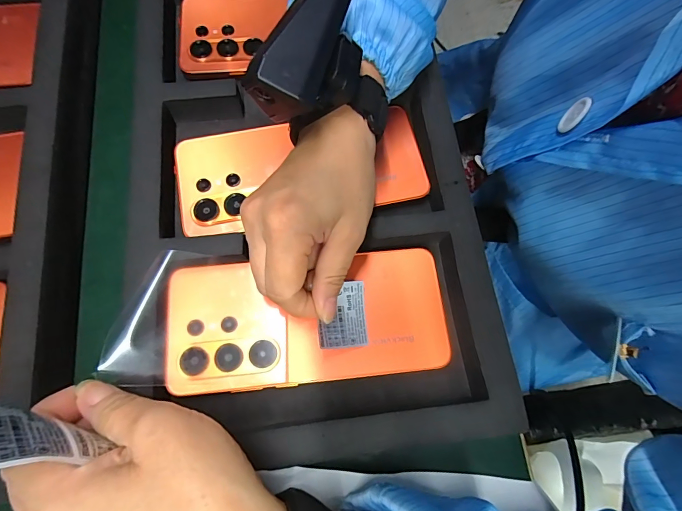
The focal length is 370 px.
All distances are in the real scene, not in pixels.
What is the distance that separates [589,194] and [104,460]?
0.269 metres

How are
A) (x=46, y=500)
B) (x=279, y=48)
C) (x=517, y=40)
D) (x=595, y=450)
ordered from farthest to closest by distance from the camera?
1. (x=595, y=450)
2. (x=517, y=40)
3. (x=279, y=48)
4. (x=46, y=500)

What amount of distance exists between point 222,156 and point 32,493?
0.661 ft

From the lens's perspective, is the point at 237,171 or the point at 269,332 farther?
the point at 237,171

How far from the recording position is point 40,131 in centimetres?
24.1

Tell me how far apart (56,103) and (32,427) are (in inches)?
8.46

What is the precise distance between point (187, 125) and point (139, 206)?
75mm

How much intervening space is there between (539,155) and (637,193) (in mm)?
52

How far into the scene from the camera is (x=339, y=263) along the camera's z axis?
0.673ft

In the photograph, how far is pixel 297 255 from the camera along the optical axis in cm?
18.3

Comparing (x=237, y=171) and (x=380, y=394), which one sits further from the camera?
(x=237, y=171)

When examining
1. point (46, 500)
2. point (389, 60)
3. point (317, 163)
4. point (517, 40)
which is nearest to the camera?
point (46, 500)

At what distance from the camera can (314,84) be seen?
7.03 inches

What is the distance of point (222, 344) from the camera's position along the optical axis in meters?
0.221

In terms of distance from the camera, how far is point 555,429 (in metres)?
0.378

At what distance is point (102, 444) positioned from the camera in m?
0.151

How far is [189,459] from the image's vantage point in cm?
14.1

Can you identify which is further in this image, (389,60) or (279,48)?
(389,60)

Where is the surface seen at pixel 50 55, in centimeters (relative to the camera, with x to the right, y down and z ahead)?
(-20.3, -13.9, 25.7)

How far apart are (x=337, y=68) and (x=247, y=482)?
19.0 centimetres

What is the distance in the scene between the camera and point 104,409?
0.163 meters

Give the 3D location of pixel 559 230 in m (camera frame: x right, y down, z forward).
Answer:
(0.133, -0.015, 0.225)

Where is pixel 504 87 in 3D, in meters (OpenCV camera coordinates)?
(0.115, -0.119, 0.261)
